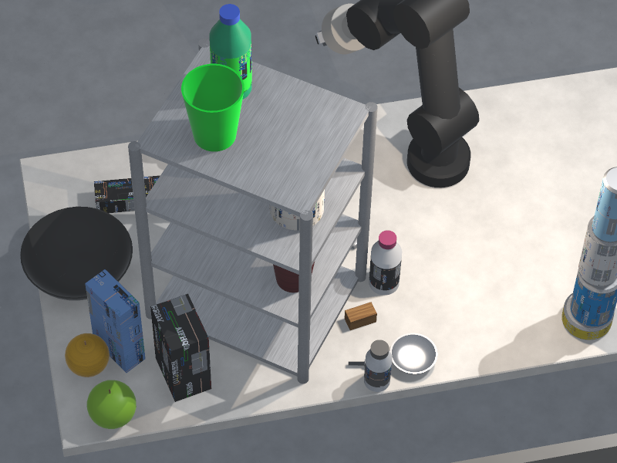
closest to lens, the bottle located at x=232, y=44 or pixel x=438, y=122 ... The bottle located at x=232, y=44.
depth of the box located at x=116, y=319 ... 10 feet.
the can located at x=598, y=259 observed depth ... 10 feet.
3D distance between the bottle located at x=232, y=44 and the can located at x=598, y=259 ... 2 feet.
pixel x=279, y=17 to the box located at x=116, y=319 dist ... 6 feet.
